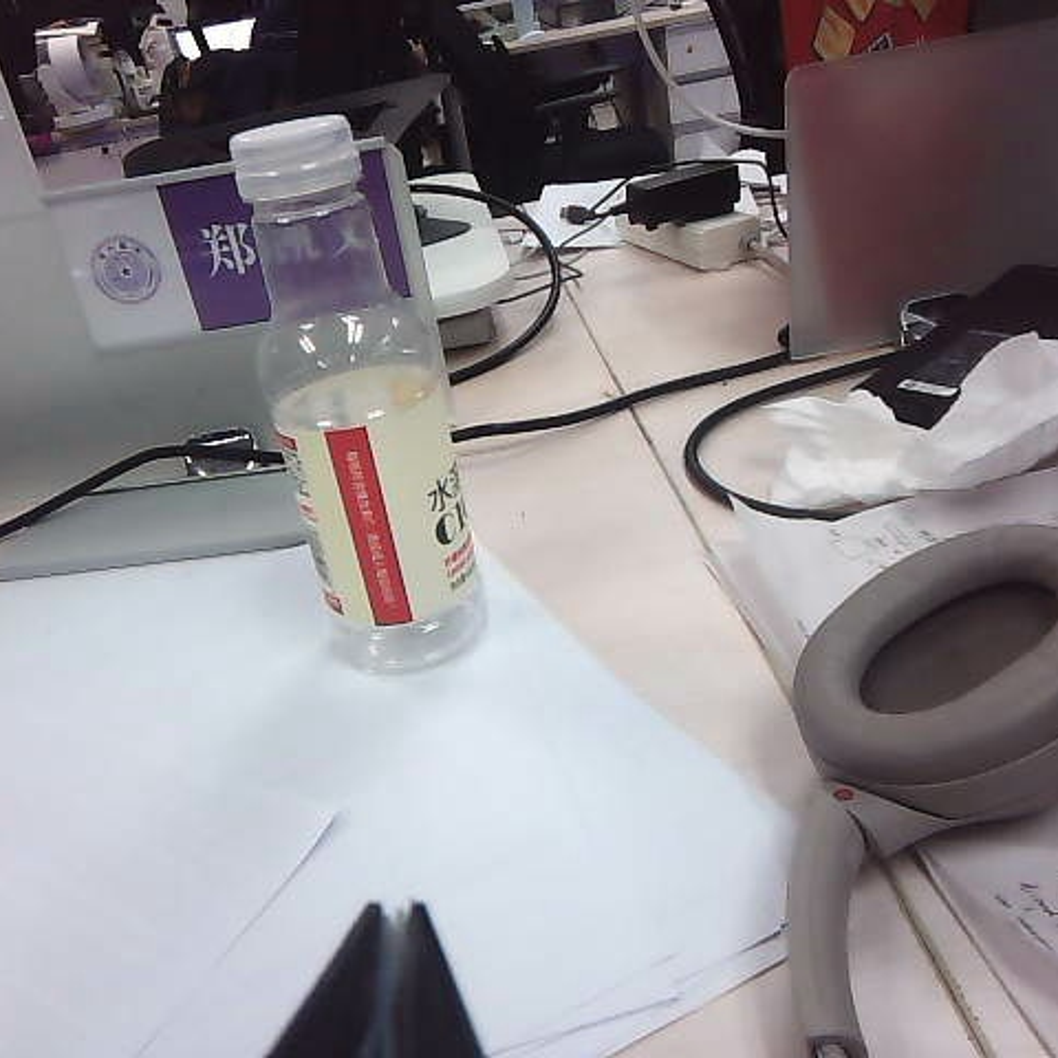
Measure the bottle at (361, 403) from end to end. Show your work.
Real size ≈ 20.0 cm
Edge pixels: (280, 124), (436, 659)
Size in the image = √((436 − 280)² + (659 − 124)²) = 557 px
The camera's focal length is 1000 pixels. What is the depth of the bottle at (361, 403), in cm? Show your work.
Depth = focal length × real size / size in the image = 1000 × 20.0 / 557 = 35.9 cm
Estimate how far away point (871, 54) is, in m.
0.530
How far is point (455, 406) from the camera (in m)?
0.639
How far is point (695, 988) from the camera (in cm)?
25.6
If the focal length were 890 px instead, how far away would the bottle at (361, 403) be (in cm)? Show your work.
Depth = focal length × real size / size in the image = 890 × 20.0 / 557 = 32.0 cm
